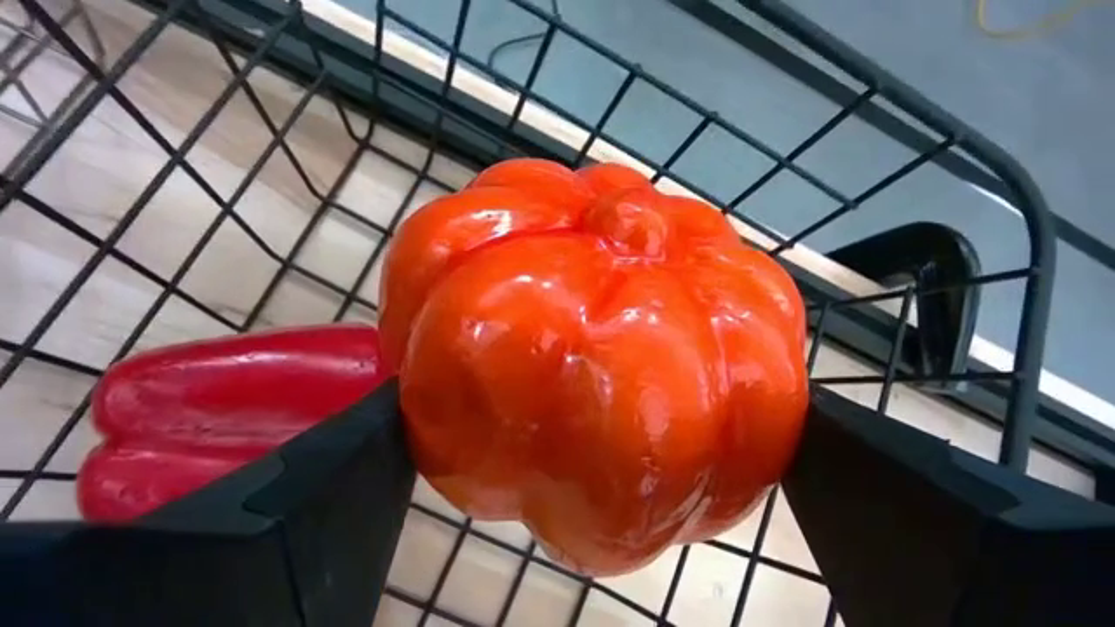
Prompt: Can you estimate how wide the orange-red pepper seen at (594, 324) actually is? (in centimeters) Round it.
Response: 7

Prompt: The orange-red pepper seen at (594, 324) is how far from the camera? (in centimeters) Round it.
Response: 8

